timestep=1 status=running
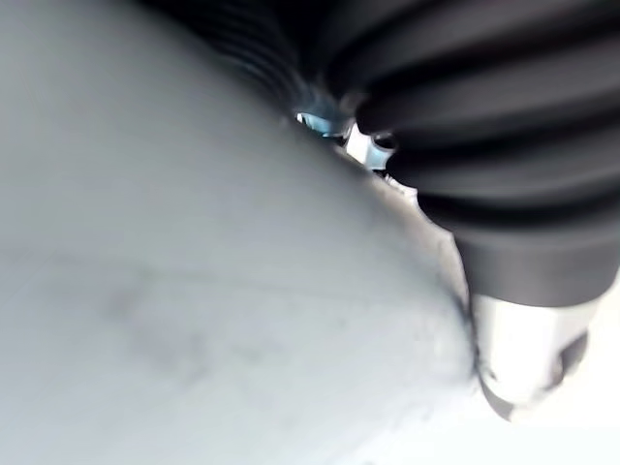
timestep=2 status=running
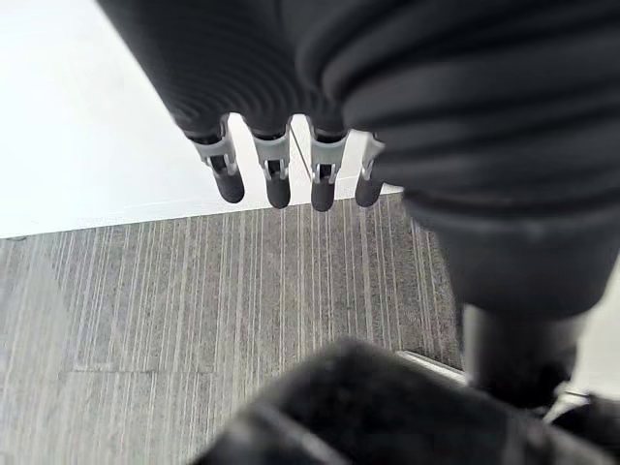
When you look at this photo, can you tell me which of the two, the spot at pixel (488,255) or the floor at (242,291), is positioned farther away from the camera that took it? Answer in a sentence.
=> For the spot at pixel (488,255) versus the floor at (242,291), the deeper object is the floor at (242,291).
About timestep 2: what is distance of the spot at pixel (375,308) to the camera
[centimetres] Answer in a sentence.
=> The spot at pixel (375,308) appears at a camera distance of 63.6 cm.
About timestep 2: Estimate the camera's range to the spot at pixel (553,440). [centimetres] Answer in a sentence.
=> Along the camera's viewing axis, the spot at pixel (553,440) is 7.6 cm out.
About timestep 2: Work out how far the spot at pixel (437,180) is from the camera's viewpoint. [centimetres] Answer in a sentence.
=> The distance from the camera to the spot at pixel (437,180) comes out to 6.5 cm.
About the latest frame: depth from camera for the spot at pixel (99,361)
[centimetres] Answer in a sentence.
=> The spot at pixel (99,361) is at a depth of 72.4 cm.
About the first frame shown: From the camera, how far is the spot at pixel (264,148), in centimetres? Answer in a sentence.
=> From where the picture was taken, the spot at pixel (264,148) is about 5.2 cm away.
